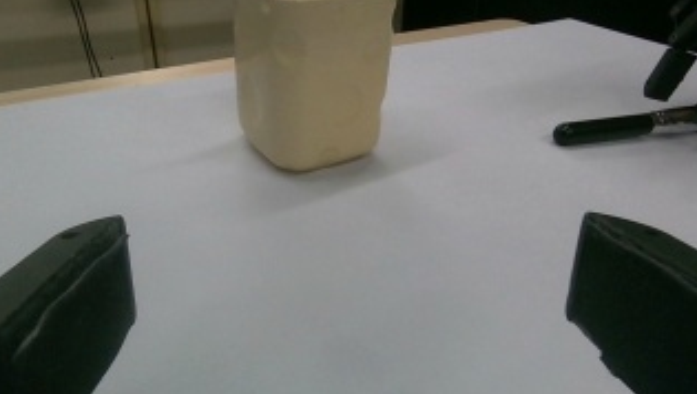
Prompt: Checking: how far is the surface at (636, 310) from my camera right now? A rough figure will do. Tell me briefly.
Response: Maybe 0.08 meters.

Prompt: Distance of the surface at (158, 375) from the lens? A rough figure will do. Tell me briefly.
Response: It's roughly 0.18 meters from the lens.

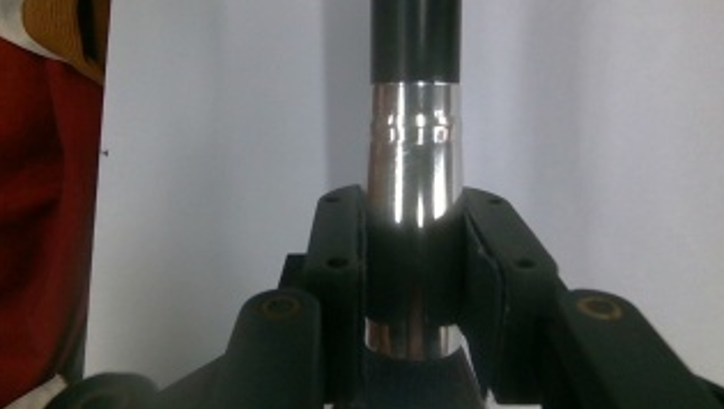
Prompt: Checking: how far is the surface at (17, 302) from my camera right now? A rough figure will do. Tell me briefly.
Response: Maybe 0.24 meters.

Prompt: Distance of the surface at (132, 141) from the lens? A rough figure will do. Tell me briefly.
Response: It's roughly 0.17 meters from the lens.

